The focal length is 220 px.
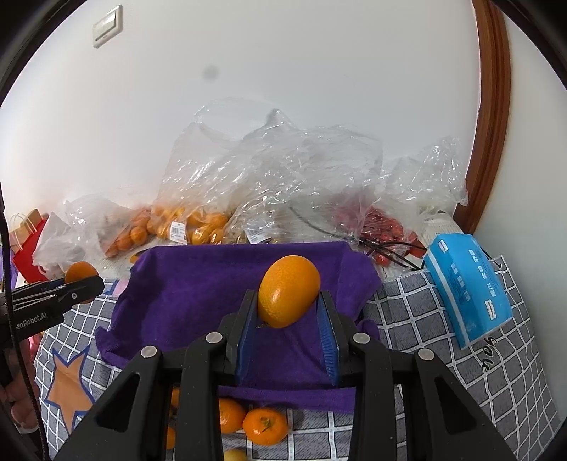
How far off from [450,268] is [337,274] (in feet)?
0.525

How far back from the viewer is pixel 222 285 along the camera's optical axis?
307 millimetres

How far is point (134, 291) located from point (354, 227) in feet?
1.137

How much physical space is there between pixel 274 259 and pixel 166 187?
0.788 feet

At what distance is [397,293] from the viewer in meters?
0.271

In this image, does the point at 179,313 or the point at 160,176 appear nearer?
the point at 179,313

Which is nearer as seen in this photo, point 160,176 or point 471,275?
point 471,275

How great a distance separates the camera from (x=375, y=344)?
70mm

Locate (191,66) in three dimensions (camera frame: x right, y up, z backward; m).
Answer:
(-0.169, 0.308, -0.264)

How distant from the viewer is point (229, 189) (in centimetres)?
35.6

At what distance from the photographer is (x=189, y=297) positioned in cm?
29.3

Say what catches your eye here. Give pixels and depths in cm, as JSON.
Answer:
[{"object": "oval orange", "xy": [288, 291], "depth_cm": 10.8}]

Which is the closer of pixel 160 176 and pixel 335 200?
pixel 335 200

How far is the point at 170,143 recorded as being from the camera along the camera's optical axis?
361 mm

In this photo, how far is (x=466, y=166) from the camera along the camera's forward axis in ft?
1.201

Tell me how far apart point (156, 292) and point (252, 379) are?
8.06 inches

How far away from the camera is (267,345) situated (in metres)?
0.236

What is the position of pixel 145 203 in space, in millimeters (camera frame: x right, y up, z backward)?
(-347, 93, -447)
